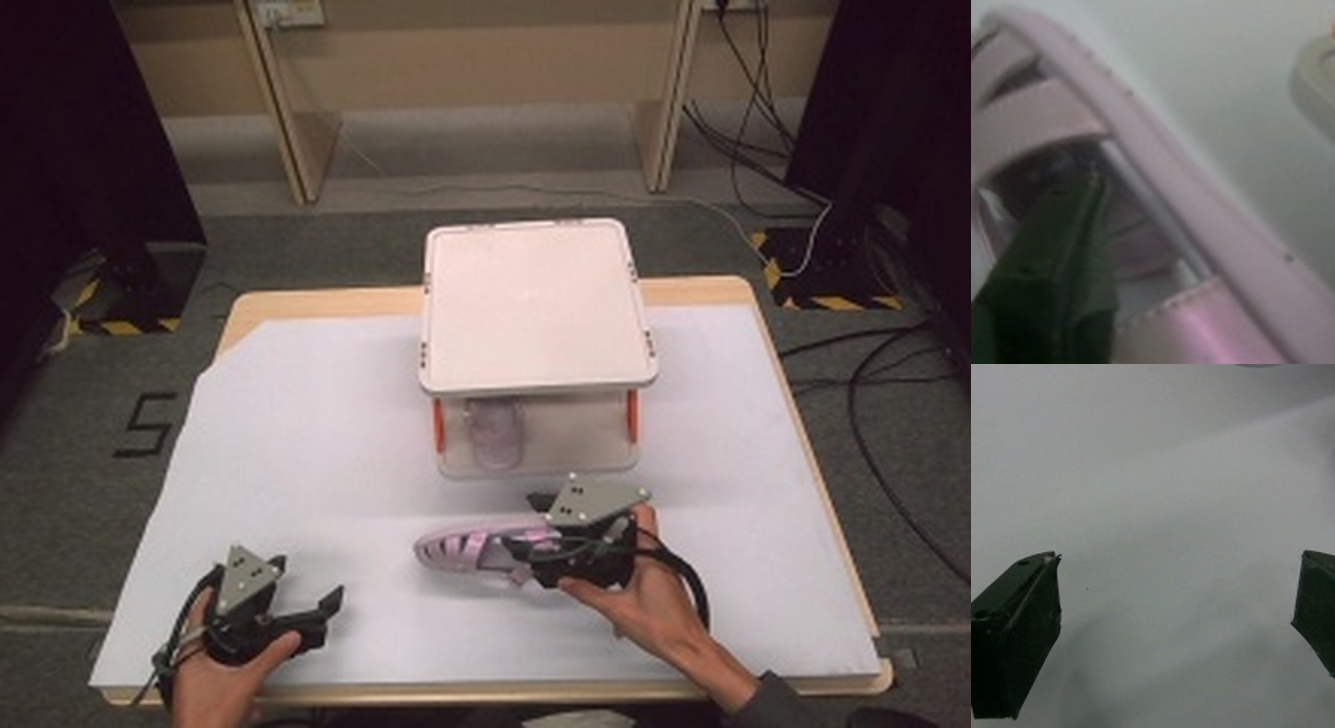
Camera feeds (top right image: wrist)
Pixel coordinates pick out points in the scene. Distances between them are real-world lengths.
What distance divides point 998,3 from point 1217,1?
100 millimetres

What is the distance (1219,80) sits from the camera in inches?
9.31

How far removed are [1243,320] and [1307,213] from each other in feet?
0.362

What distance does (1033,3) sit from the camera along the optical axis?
0.872 ft

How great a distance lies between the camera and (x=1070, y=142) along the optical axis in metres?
0.136

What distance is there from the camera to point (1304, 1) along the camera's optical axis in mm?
275

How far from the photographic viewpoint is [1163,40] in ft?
0.825

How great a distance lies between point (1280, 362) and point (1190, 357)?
1.4 cm

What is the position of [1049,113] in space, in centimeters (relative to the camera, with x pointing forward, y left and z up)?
(14.3, 2.5, 1.7)

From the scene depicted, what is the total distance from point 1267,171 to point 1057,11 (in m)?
0.125

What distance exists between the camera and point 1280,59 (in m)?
0.246

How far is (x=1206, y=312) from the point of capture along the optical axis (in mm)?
92

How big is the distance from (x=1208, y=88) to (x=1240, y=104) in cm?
1.5

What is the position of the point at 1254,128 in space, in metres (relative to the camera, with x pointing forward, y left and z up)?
(0.219, -0.039, 0.020)

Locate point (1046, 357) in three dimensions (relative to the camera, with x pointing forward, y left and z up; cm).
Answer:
(7.1, 1.3, -2.1)

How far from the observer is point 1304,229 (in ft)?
0.622

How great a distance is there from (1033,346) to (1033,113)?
0.085 m

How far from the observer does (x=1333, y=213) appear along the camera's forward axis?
194mm
